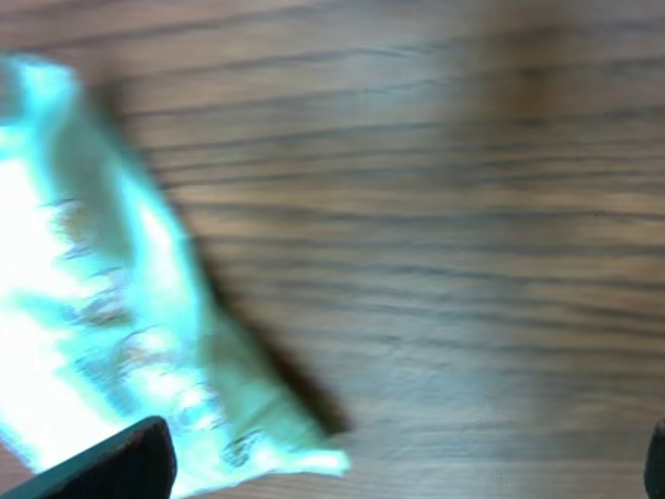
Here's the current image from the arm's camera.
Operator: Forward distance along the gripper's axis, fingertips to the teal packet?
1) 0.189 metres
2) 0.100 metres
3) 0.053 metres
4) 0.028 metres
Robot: 4
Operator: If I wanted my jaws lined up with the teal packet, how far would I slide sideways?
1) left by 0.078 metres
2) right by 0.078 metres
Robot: 1
